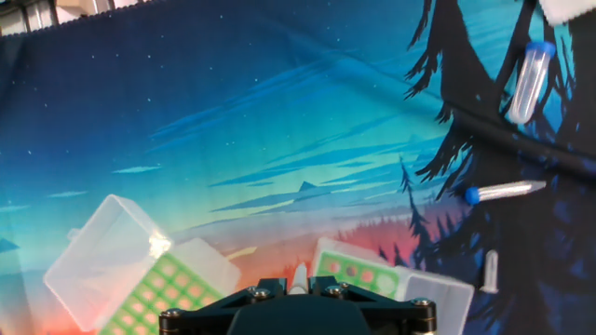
(1) What is the maximum extent of the small tube seen at column 538, row 49?
A: 6 cm B: 18 cm C: 4 cm D: 11 cm
Solution: D
